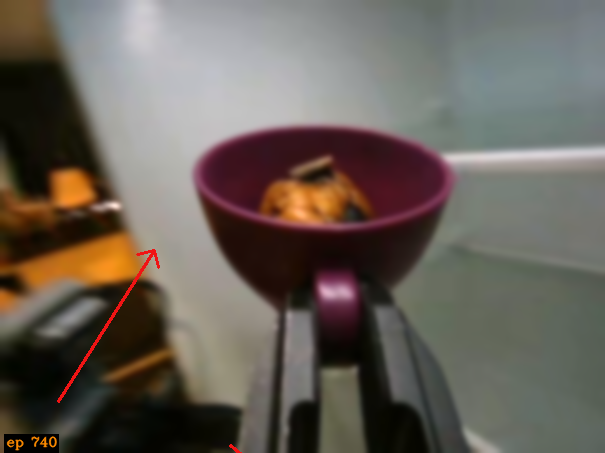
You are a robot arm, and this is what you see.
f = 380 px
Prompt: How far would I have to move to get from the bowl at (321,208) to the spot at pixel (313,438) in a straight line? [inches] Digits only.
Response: 3.6

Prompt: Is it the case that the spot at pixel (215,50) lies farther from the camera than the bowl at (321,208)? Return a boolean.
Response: true

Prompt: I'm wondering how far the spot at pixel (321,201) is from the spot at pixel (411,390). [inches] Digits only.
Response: 3.6

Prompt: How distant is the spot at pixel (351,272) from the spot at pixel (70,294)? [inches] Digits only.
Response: 6.2

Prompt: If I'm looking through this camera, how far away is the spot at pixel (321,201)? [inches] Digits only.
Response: 5.9

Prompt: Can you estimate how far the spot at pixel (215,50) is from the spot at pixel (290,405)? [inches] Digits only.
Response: 13.6

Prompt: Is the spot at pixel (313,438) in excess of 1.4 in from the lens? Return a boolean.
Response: true

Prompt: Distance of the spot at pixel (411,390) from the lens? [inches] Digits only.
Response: 2.7

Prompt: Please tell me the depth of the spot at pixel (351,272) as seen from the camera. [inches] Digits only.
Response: 4.1

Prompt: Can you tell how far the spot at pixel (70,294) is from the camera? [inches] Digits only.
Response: 7.5

